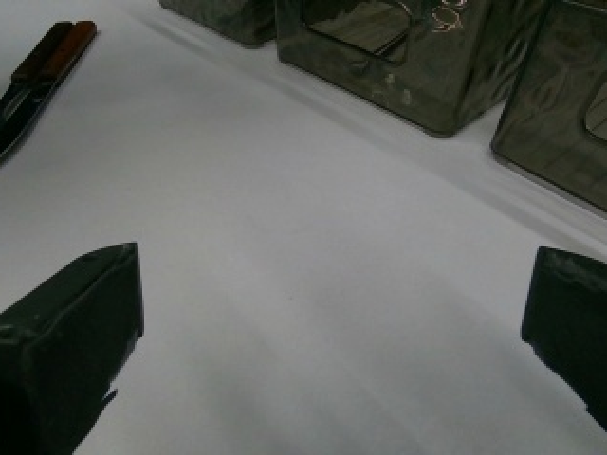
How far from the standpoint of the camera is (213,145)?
9.33 inches

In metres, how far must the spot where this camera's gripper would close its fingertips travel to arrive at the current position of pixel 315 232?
0.075

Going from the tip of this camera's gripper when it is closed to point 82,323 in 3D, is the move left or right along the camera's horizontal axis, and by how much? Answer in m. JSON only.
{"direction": "left", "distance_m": 0.040}

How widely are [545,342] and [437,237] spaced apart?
10.1 centimetres

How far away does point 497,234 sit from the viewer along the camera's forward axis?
184mm

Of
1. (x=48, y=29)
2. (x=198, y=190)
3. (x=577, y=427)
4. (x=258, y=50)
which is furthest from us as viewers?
(x=48, y=29)

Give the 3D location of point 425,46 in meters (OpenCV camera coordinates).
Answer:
(0.061, -0.091, 0.209)

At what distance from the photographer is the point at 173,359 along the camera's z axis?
0.148 meters

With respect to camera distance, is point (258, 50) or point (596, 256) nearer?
point (596, 256)

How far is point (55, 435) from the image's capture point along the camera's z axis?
0.059 m

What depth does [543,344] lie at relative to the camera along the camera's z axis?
0.085 m

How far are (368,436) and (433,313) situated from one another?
52 millimetres

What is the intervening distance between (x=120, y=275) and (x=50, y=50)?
316mm

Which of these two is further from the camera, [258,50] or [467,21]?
[258,50]

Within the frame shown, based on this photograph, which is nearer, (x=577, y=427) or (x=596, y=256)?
(x=577, y=427)

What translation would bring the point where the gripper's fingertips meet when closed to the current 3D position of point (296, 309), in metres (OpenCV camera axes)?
(-0.008, 0.026, 0.048)

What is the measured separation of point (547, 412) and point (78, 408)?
13.5 centimetres

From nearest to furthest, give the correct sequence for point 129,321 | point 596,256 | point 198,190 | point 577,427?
point 129,321 → point 577,427 → point 596,256 → point 198,190

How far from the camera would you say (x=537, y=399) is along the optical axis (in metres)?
0.135

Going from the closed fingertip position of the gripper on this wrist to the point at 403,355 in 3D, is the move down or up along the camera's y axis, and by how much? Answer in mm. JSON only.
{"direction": "down", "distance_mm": 39}

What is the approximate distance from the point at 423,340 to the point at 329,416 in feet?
0.145

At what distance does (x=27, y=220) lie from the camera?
0.199 metres

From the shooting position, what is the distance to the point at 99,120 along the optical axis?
0.259m

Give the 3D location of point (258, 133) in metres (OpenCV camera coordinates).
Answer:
(-0.026, -0.055, 0.242)

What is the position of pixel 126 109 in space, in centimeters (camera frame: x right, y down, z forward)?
(-11.7, -7.8, 26.8)

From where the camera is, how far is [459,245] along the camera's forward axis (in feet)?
0.591

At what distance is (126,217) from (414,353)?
0.145m
